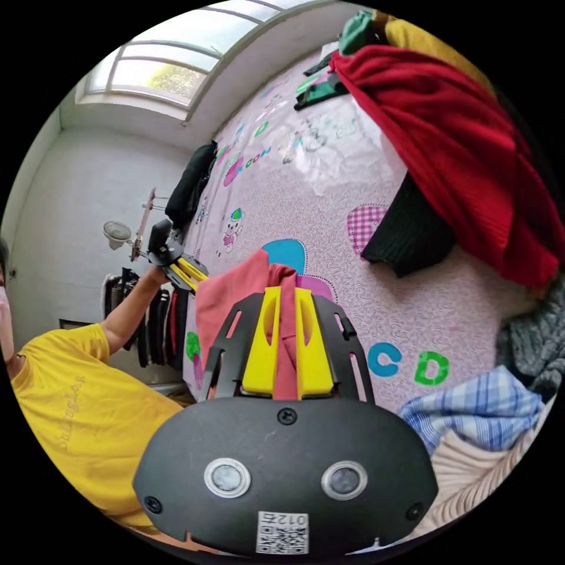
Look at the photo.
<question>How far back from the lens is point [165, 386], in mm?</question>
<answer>Maybe 1627 millimeters.</answer>
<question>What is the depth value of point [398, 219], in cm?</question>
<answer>The camera is 13.9 centimeters from point [398, 219].</answer>
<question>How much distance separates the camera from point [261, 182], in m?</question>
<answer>0.361 meters.</answer>
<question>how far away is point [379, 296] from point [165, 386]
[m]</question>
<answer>Roughly 2.575 meters in a straight line.</answer>
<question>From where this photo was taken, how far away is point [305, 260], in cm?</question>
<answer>Roughly 24.3 centimeters from the viewpoint.</answer>
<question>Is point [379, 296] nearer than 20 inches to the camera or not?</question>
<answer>yes</answer>
